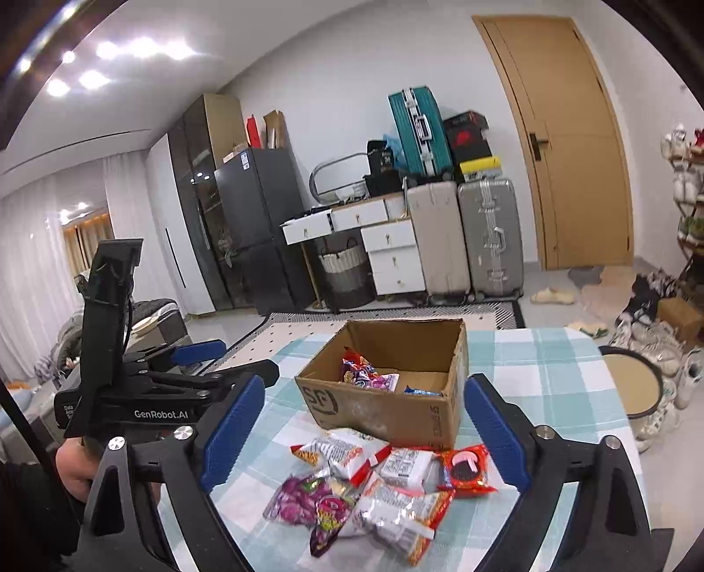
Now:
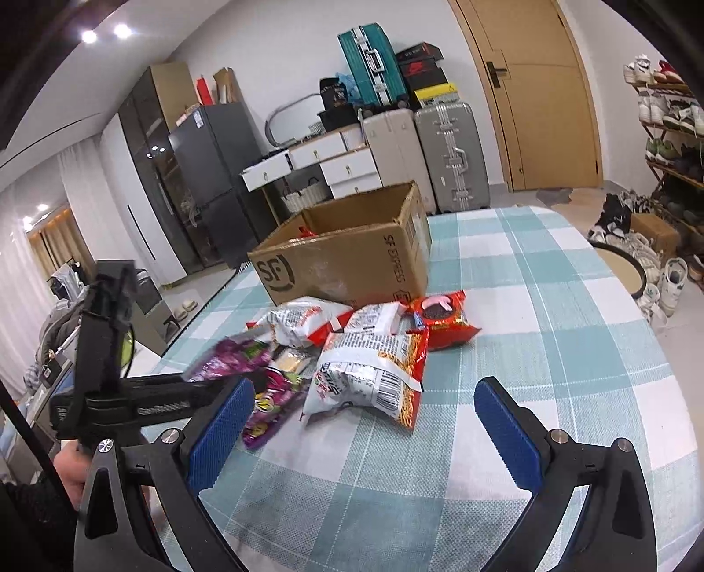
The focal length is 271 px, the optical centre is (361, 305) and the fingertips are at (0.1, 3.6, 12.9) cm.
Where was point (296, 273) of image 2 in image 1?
[340, 406]
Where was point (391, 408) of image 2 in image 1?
[404, 552]
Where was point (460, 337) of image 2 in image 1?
[478, 493]
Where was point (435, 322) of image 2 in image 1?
[461, 482]
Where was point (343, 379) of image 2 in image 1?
[373, 526]
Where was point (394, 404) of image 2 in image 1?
[407, 551]
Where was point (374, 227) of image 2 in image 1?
[423, 397]
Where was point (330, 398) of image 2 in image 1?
[361, 530]
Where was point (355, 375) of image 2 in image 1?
[383, 527]
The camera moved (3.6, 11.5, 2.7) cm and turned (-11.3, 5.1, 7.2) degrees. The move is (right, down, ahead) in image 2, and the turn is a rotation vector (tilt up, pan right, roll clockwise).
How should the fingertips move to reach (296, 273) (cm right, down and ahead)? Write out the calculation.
Match in image 1: (340, 406)
Lens distortion: too large to triangulate
Estimated depth ≈ 33.3 cm
Right of the camera ≈ -8.3 cm
Down from the camera ≈ -4.1 cm
Offset = (right, down, depth) - fingertips = (-8.3, -4.1, 33.3) - (0.1, 3.6, 12.9) = (-8.4, -7.7, 20.4) cm
Between the fingers? no
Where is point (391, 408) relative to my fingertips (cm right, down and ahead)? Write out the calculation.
Match in image 1: (404, 552)
Lens distortion: too large to triangulate
Estimated depth ≈ 19.8 cm
Right of the camera ≈ 2.3 cm
Down from the camera ≈ 7.9 cm
Offset = (right, down, depth) - fingertips = (2.3, 7.9, 19.8) - (0.1, 3.6, 12.9) = (2.2, 4.3, 6.9) cm
Between the fingers? no
